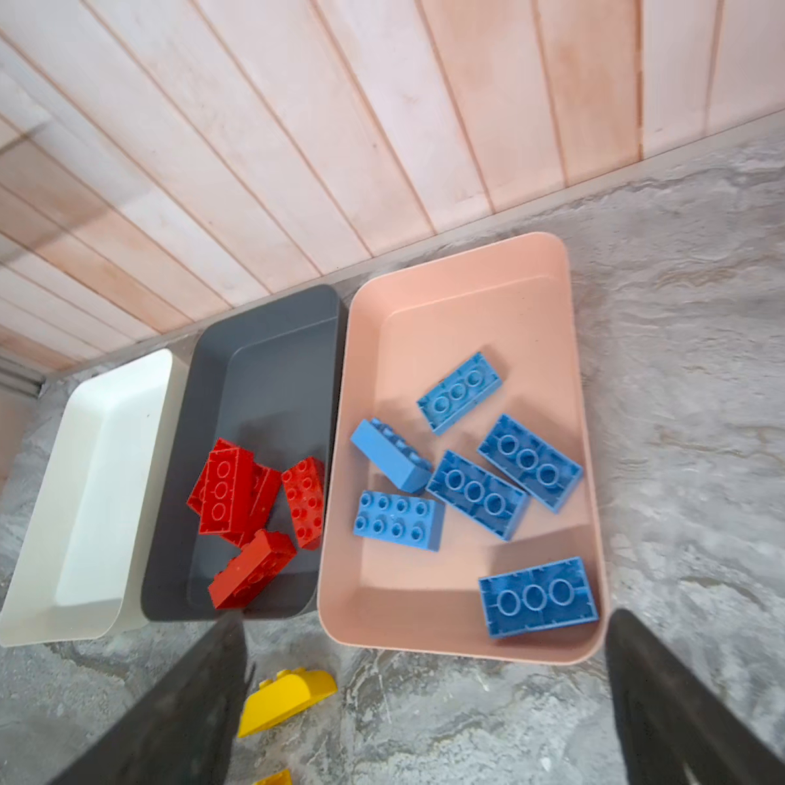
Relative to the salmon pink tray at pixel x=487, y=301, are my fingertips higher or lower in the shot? lower
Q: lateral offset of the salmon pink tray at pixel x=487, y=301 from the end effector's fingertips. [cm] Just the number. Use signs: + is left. -5.9
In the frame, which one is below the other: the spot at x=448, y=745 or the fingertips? the spot at x=448, y=745
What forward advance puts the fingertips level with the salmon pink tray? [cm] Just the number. 30.6
